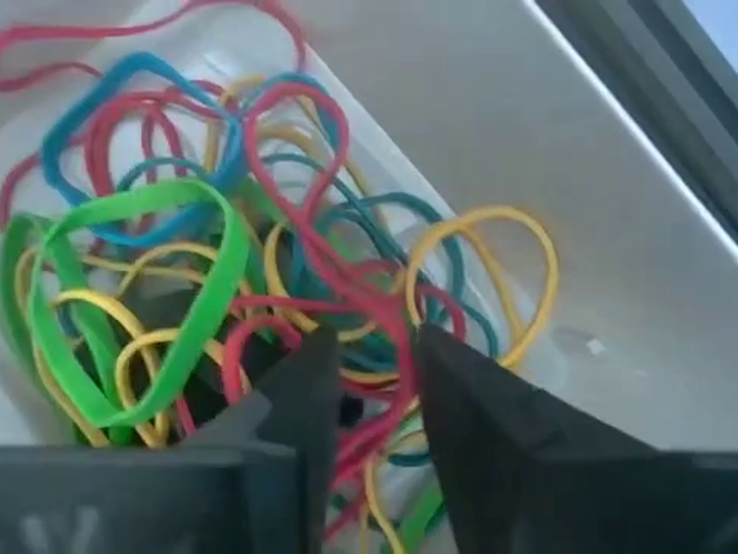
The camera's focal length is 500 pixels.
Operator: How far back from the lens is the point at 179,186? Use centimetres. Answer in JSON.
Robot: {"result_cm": 11}
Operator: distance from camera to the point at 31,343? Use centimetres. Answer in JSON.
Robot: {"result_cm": 13}
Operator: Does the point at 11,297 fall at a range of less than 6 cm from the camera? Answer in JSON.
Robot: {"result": false}
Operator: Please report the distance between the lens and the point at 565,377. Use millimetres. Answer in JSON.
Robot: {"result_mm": 161}
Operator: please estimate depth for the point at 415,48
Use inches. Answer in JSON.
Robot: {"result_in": 5}
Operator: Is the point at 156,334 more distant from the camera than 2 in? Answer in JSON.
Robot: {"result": true}
